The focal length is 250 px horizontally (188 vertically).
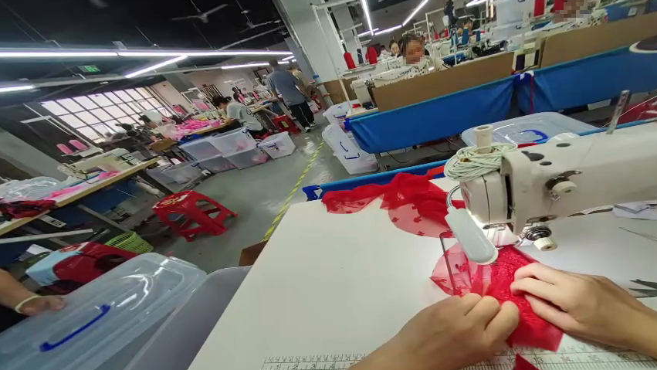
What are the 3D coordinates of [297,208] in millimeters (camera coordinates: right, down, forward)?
(-80, 90, 706)

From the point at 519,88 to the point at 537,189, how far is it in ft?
5.835

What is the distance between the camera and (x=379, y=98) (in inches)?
58.32

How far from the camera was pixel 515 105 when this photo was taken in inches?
60.64

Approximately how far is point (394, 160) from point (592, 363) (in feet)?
6.961

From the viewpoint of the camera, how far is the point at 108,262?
7.860 ft

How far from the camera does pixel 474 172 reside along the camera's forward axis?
201 mm

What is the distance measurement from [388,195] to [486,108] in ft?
4.753

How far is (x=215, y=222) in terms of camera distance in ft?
7.939

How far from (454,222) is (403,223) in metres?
0.245

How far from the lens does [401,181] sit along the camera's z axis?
606mm

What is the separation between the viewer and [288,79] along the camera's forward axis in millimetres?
5085

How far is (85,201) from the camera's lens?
3.092m

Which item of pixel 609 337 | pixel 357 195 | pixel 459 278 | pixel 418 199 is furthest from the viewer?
pixel 357 195

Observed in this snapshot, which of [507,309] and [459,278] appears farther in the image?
[459,278]

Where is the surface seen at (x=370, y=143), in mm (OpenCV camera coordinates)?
(299, -362, 1729)

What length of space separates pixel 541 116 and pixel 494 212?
1.223 metres

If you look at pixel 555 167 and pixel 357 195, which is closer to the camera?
pixel 555 167

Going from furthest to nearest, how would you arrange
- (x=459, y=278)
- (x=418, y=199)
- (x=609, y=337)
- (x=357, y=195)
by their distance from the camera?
(x=357, y=195) > (x=418, y=199) > (x=459, y=278) > (x=609, y=337)

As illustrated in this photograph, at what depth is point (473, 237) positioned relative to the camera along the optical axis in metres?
0.201

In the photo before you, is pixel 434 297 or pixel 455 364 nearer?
pixel 455 364

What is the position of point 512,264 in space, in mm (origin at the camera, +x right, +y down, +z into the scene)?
(250, 141, 273)

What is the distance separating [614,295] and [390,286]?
0.861 ft
